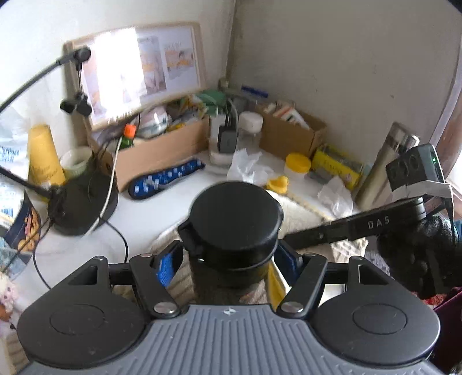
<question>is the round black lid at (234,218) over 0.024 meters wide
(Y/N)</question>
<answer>Y</answer>
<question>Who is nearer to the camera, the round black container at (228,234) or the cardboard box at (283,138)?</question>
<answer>the round black container</answer>
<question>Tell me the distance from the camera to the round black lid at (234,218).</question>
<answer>0.112 meters</answer>
